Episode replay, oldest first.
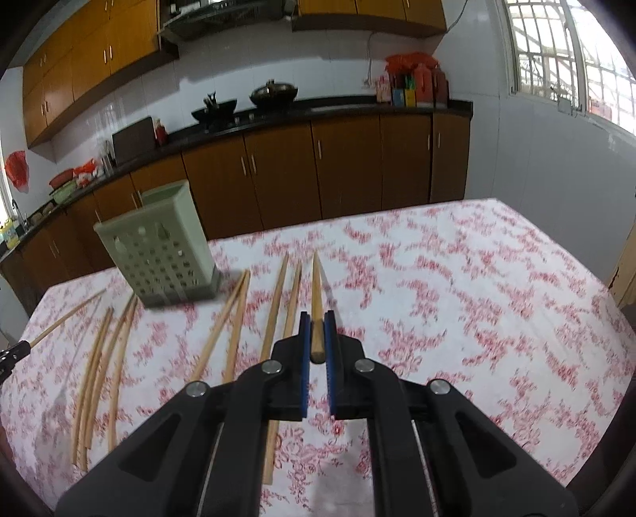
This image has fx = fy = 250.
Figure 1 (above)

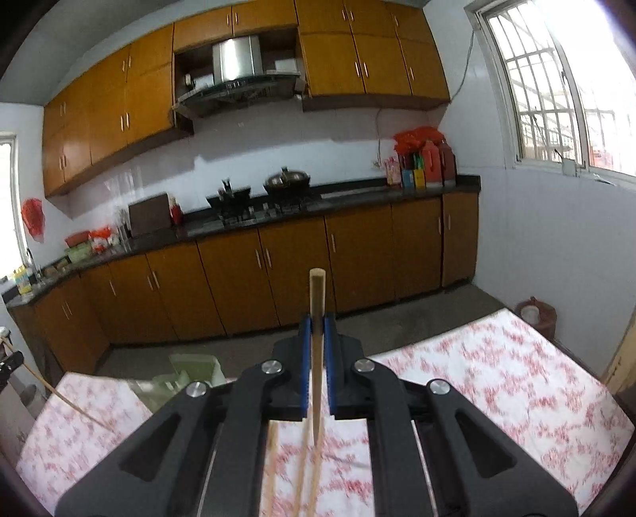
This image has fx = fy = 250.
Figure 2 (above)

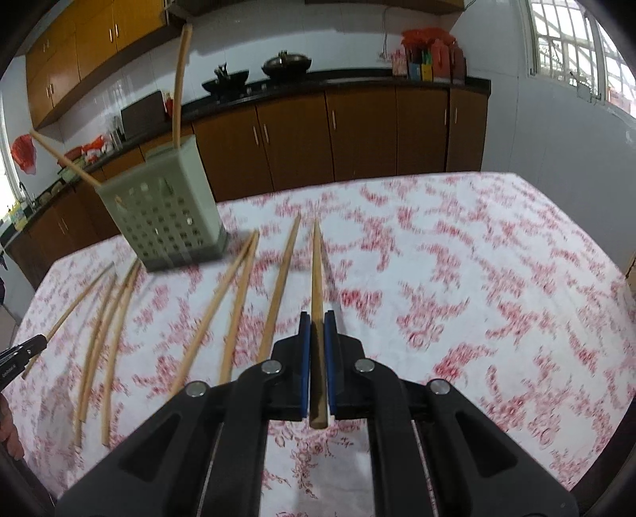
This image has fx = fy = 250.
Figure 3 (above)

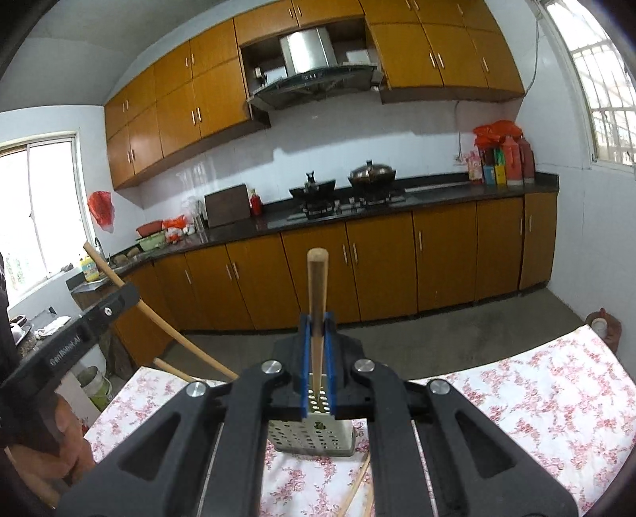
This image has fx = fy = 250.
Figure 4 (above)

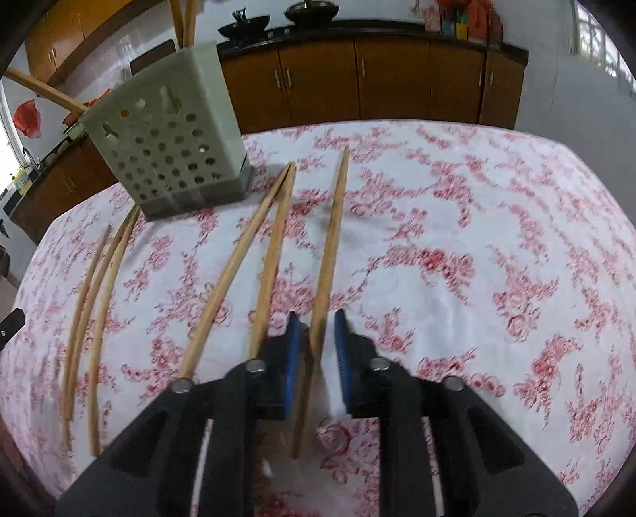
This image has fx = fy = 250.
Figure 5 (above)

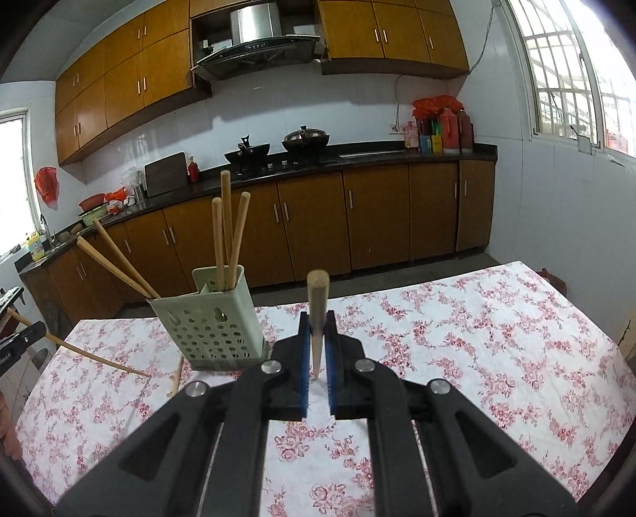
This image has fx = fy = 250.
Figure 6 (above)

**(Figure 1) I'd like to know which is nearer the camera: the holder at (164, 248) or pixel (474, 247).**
holder at (164, 248)

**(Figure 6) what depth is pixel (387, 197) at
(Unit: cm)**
138.7

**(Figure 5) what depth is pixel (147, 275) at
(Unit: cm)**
16.7

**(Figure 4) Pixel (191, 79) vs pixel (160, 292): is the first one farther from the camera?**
No.

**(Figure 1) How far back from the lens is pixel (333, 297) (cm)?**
27.6

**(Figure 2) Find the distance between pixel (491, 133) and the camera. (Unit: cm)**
113.8

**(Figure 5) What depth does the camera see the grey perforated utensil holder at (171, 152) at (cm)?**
15.8

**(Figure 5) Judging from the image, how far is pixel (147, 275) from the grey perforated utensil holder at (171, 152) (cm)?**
10.3

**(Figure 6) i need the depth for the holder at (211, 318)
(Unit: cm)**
26.7

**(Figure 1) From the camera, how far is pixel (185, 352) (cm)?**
22.5

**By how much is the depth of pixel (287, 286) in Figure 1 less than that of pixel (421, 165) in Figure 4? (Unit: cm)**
131.9

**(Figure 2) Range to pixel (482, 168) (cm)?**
132.5

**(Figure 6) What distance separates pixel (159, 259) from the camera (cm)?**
142.1

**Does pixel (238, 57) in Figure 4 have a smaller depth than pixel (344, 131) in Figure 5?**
No.

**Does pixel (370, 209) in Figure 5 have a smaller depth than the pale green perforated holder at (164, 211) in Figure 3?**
Yes.

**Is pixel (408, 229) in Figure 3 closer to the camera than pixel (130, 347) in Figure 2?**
Yes.

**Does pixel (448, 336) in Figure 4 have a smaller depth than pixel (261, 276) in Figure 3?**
No.

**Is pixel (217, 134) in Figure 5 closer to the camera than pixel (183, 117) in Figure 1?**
Yes.

